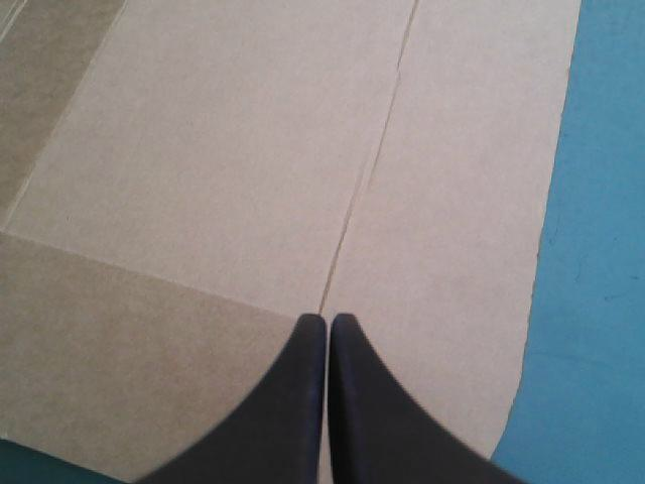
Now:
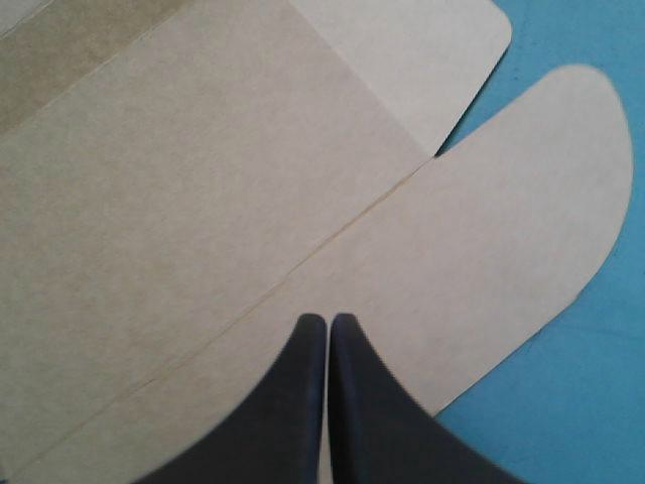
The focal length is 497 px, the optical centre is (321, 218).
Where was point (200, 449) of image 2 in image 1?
on the gripper
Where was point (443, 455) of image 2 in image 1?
on the gripper
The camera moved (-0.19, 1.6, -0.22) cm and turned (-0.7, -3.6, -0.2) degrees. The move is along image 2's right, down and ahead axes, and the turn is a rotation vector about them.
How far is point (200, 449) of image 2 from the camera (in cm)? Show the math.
Same point in image 1: it moves with the camera, so can't triangulate
Depth ≈ 6.7 cm
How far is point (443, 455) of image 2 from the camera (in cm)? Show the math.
Same point in image 1: it moves with the camera, so can't triangulate
Depth ≈ 6.6 cm
